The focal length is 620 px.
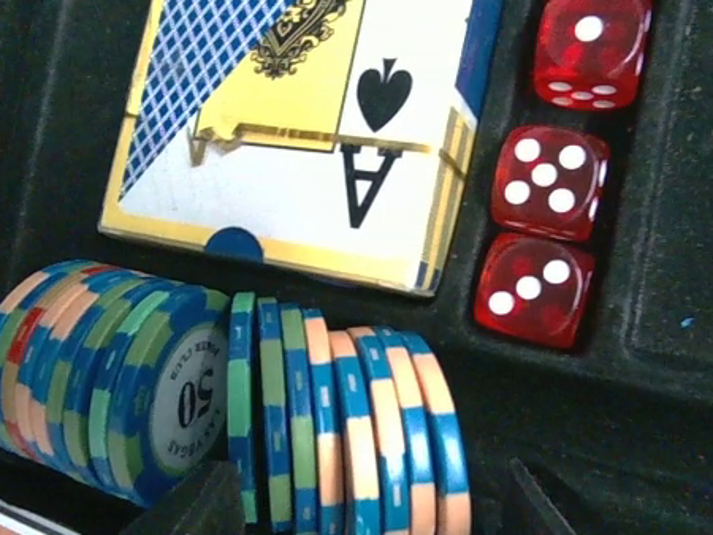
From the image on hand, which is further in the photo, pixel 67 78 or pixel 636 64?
pixel 67 78

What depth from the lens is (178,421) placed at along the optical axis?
99 millimetres

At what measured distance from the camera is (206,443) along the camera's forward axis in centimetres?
10.5

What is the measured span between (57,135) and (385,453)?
85 mm

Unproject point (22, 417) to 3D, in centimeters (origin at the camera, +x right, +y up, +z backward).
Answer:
(-5.6, -2.5, -10.4)

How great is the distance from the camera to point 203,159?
11.0 cm

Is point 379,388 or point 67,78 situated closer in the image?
point 379,388

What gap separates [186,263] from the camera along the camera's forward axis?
0.119 metres

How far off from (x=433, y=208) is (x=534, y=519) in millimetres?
46

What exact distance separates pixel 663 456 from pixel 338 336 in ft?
0.184

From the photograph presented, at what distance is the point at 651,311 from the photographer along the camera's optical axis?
0.102 metres

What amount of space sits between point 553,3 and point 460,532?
81mm

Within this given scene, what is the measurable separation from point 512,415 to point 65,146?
96mm

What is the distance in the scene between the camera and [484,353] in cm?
10.0

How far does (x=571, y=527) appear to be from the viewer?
0.230 ft

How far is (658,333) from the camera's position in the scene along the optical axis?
0.334ft

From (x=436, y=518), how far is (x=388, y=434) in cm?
1.4

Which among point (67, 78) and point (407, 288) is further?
point (67, 78)

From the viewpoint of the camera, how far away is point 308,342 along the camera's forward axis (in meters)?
0.091

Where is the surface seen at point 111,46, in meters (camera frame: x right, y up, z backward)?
(-0.047, 0.043, -0.120)

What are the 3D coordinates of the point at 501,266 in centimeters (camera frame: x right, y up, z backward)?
(2.3, 0.0, -9.8)
